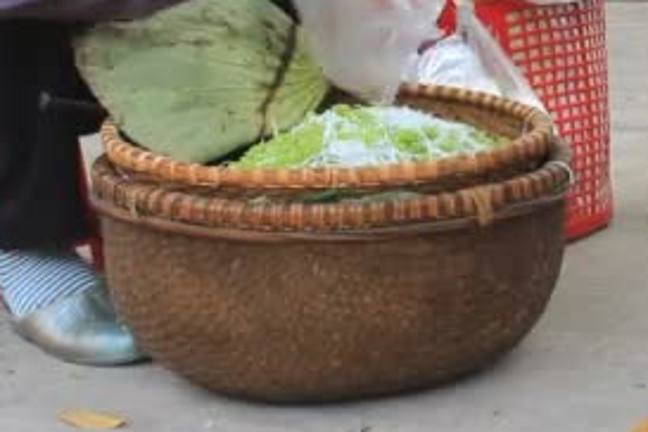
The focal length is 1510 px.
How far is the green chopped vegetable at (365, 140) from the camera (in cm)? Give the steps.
Edge pixels: (249, 147), (501, 138)
Physical size ≈ 32.0 cm
Size in pixels = √((501 − 249)² + (147 − 138)²) = 252 px
Depth = focal length × physical size ÷ size in pixels = 1510 × 32.0 ÷ 252 = 191.7 cm
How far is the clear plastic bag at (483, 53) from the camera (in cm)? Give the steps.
Edge pixels: (408, 76), (545, 106)
Physical size ≈ 22.4 cm
Size in pixels = √((545 − 408)² + (106 − 76)²) = 140 px
Depth = focal length × physical size ÷ size in pixels = 1510 × 22.4 ÷ 140 = 241.6 cm
